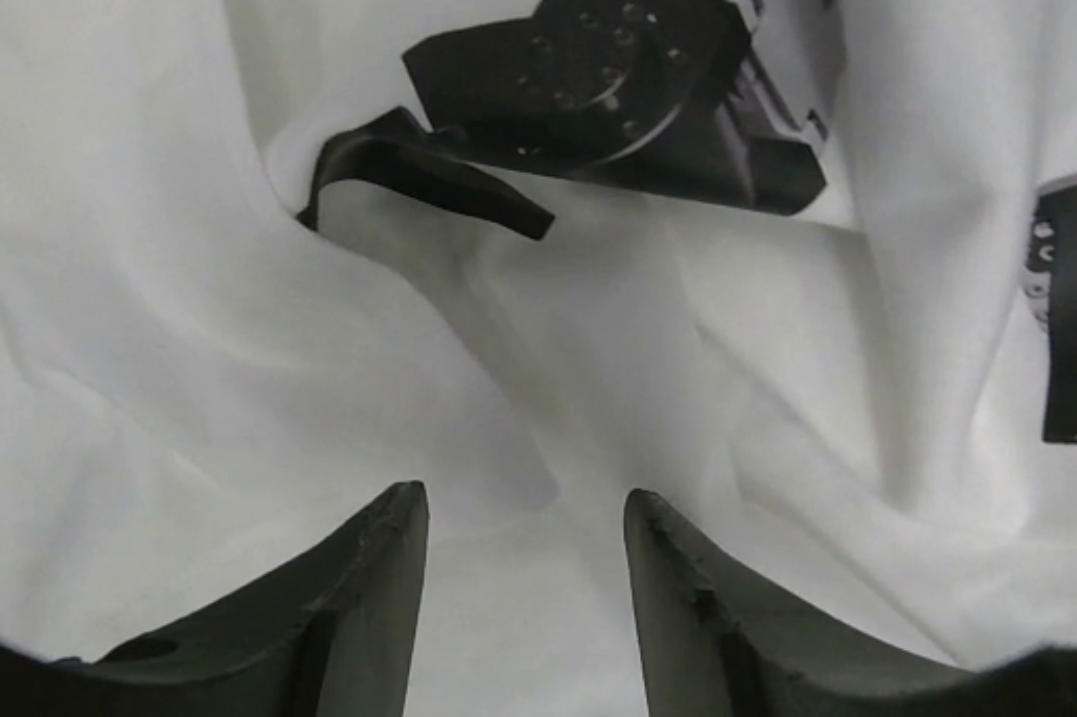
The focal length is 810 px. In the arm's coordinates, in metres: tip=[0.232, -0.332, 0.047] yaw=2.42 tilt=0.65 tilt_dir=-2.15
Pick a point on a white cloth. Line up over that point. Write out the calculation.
White cloth: pixel (192, 381)
Where the gripper would land: (544, 460)
Offset right in the image ≈ -0.075 m
Offset up in the image ≈ 0.019 m
Image right, in the arm's axes = (cos(yaw), sin(yaw)) = (cos(2.42), sin(2.42)) = (-0.751, 0.661)
Image up, in the arm's axes = (-sin(yaw), cos(yaw)) = (-0.661, -0.751)
Move = offset right × image right + offset up × image up = -0.075 × (-0.751, 0.661) + 0.019 × (-0.661, -0.751) = (0.044, -0.064) m
New position = tip + move = (0.232, -0.332) + (0.044, -0.064) = (0.276, -0.396) m
Distance to move = √(0.044² + (-0.064)²) = 0.078 m
Already lined up (within 0.02 m)? 0.078 ≥ 0.02, so no
